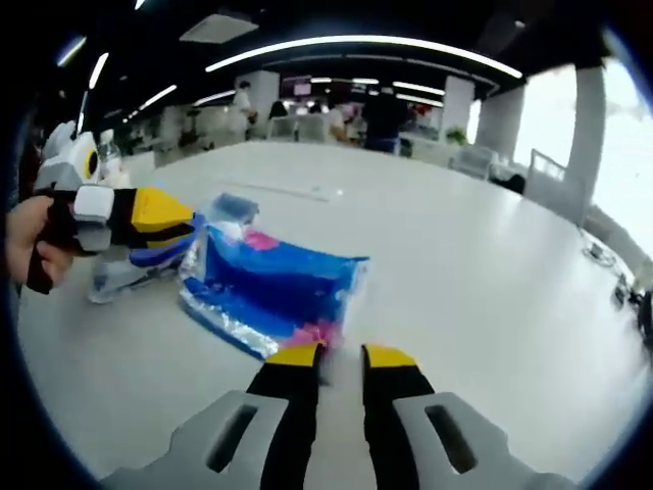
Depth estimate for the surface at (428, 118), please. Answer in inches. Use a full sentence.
The surface at (428, 118) appears at a camera distance of 164.4 in.

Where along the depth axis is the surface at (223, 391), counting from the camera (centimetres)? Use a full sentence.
Relative to the camera, the surface at (223, 391) sits at a depth of 8.9 cm.

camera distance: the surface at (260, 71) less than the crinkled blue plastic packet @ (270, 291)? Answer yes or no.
No.

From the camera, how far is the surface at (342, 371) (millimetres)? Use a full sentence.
The estimated depth of the surface at (342, 371) from the camera is 112 mm.

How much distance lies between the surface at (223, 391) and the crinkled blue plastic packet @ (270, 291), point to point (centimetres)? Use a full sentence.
The actual distance between the surface at (223, 391) and the crinkled blue plastic packet @ (270, 291) is close to 7.4 cm.

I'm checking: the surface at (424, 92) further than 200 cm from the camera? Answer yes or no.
Yes.

